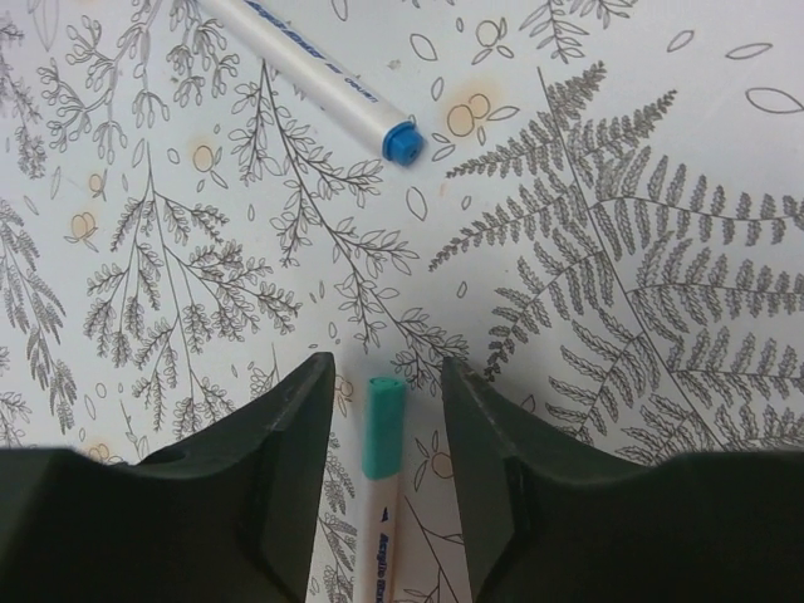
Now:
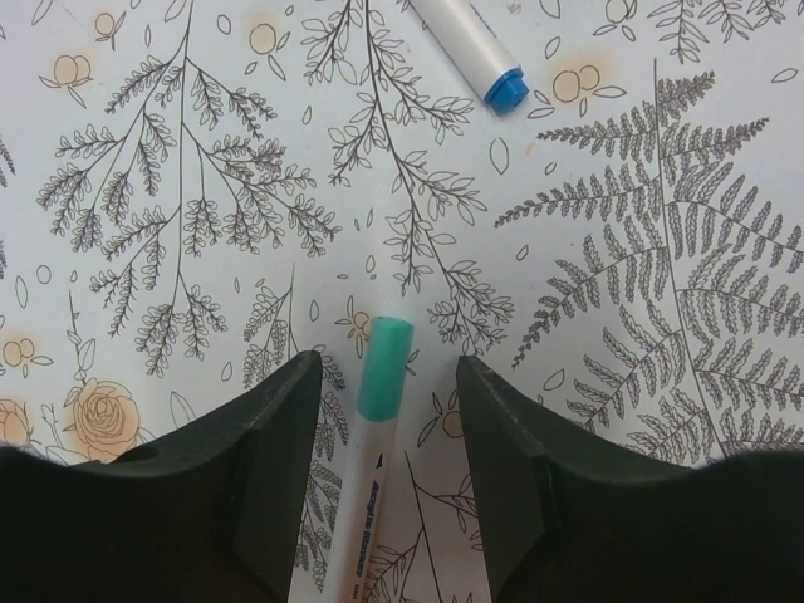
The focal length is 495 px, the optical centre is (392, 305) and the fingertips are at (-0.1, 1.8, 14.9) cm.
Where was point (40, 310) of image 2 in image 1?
[105, 419]
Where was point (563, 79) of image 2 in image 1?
[455, 115]
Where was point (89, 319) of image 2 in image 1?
[138, 420]
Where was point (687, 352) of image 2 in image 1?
[657, 354]
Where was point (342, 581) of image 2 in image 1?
out of view
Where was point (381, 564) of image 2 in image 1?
out of view
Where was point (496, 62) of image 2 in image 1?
[378, 124]
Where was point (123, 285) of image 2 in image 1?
[155, 388]
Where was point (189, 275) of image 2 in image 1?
[198, 370]
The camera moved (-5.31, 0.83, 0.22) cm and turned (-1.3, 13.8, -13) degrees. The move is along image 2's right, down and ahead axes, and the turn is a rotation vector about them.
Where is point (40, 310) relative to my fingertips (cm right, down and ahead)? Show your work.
Same point in image 1: (105, 419)
Lens distortion: small
With the camera's turn undone = (105, 419) rotated by (1.3, -13.8, 13) degrees = (-105, 333)
Disparity in x = -105 − 40 = -145 px
Pixels from centre = -105 − 392 = -497 px
Depth = (focal length × move right − pixels from centre × move ahead) / disparity = (495 × (-5.31) − (-497) × 0.22) / (-145) = (-2628.45 − (-109.34)) / (-145) = -2519.11 / (-145) = 17.4 cm
Right of the camera = (x − centre x) × depth / focal length = (40 − 392) × 17.4 / 495 = -12.4 cm
Down from the camera = (y − centre y) × depth / focal length = (310 − 305) × 17.4 / 495 = 0.2 cm
From the fingertips = (right, down, depth) − fingertips = (-12.4, 0.2, 17.4) − (-0.1, 1.8, 14.9) = (-12.3, -1.6, 2.5) cm
Between the fingers? no
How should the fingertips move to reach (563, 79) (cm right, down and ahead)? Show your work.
Same point in image 1: (455, 115)
Lens distortion: small
With the camera's turn undone = (455, 115) rotated by (1.3, -13.8, 13) degrees = (379, 110)
Disparity in x = 379 − 563 = -184 px
Pixels from centre = 379 − 392 = -13 px
Depth = (focal length × move right − pixels from centre × move ahead) / disparity = (495 × (-5.31) − (-13) × 0.22) / (-184) = (-2628.45 − (-2.86)) / (-184) = -2625.59 / (-184) = 14.3 cm
Right of the camera = (x − centre x) × depth / focal length = (563 − 392) × 14.3 / 495 = 4.9 cm
Down from the camera = (y − centre y) × depth / focal length = (79 − 305) × 14.3 / 495 = -6.5 cm
From the fingertips = (right, down, depth) − fingertips = (4.9, -6.5, 14.3) − (-0.1, 1.8, 14.9) = (5.0, -8.3, -0.6) cm
Between the fingers? no
